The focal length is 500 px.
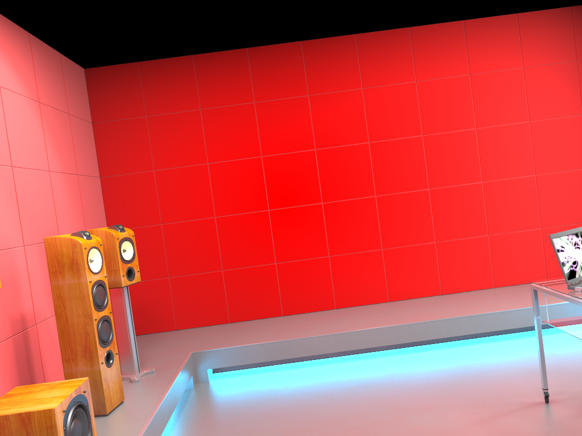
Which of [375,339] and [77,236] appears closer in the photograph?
[77,236]

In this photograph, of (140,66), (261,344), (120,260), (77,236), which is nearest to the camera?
(77,236)

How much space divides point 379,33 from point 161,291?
10.2 ft

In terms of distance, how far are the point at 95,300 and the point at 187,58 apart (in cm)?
261

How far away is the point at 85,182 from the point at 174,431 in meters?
2.25

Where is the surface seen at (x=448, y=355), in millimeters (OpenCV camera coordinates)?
(1190, 1040, 3802)

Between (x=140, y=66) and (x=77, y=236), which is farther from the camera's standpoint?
(x=140, y=66)

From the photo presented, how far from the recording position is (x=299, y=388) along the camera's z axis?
3.53 m

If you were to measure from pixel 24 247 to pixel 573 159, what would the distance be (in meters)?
4.62

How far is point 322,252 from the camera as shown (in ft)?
15.4

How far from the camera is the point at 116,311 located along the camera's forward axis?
3455 millimetres

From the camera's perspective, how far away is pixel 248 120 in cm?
463

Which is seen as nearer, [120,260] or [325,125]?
[120,260]

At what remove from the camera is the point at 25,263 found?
3.14 metres

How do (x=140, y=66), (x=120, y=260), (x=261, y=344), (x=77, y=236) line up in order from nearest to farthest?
(x=77, y=236) < (x=120, y=260) < (x=261, y=344) < (x=140, y=66)

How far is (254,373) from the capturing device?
3965 millimetres

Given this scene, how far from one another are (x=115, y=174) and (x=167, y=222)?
65 cm

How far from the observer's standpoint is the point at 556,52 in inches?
183

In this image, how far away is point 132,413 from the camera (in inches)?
112

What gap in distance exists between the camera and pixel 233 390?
366 cm

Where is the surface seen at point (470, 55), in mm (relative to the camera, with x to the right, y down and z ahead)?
(1655, -1499, 4638)

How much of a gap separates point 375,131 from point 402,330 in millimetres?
1826

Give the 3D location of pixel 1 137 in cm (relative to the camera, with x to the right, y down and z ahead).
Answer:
(-176, -49, 306)
